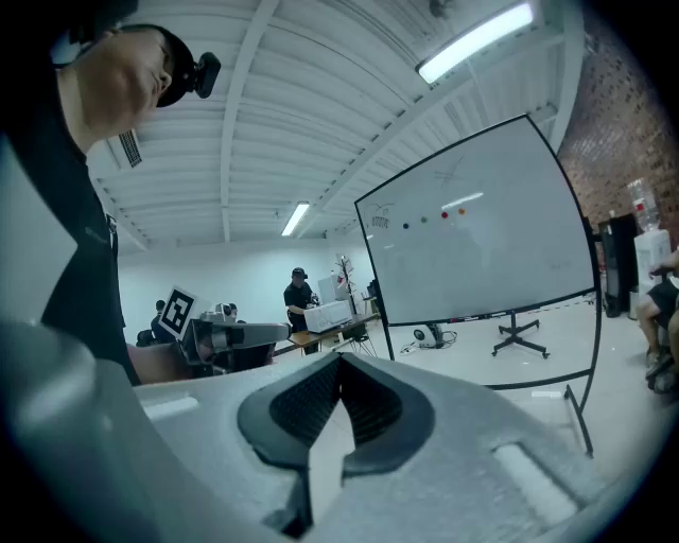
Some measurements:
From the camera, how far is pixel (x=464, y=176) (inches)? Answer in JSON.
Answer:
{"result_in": 25}
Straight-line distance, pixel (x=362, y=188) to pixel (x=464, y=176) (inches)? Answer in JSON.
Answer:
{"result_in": 101}
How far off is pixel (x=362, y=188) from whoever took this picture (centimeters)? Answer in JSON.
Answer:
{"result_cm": 291}
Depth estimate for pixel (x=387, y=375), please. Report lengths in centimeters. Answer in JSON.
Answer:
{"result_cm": 7}
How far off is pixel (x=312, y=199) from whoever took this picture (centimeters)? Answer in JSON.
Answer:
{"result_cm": 300}
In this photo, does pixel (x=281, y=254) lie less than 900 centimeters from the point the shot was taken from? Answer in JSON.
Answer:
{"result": true}
